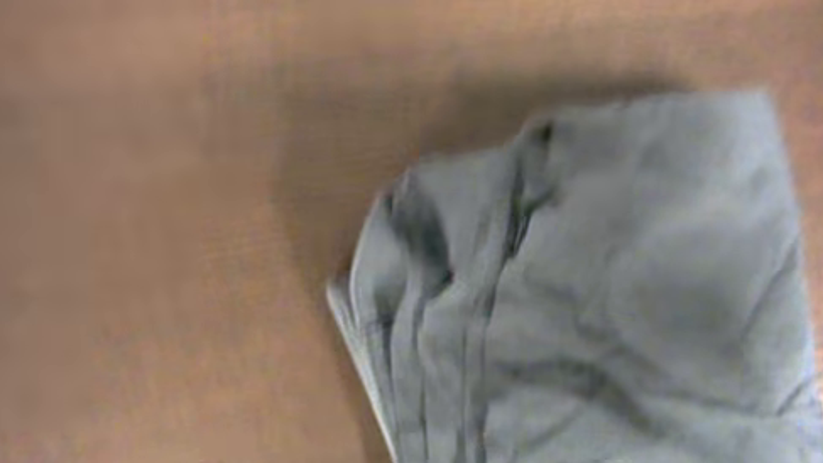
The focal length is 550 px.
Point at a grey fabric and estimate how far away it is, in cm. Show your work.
Location: (568, 298)
Opposite edges: (370, 395), (807, 318)
Size in the image = sqrt((807 - 370)^2 + (395 - 318)^2) = 444 px
True size ≈ 25.6 cm
Depth = focal length * true size / size in the image = 550 * 25.6 / 444 = 31.7 cm
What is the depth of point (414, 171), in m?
0.318
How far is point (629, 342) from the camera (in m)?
0.312
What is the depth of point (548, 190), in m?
0.326
